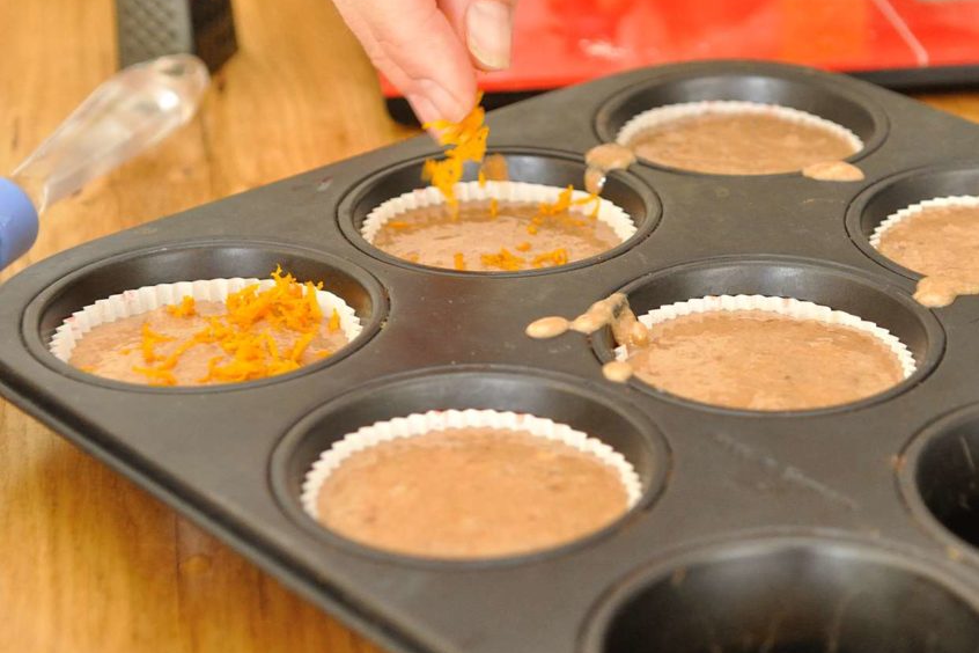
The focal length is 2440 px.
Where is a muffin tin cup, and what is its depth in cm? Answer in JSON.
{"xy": [471, 409], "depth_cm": 48.1}
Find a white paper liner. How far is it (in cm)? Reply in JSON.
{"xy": [463, 423], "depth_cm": 48.1}
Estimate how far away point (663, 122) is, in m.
0.618
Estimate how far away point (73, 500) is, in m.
0.482
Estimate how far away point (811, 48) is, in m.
0.647
